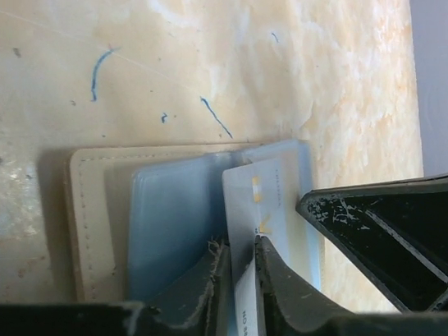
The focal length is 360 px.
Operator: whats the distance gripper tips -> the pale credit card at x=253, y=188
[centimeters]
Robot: Distance is 2.6 cm.
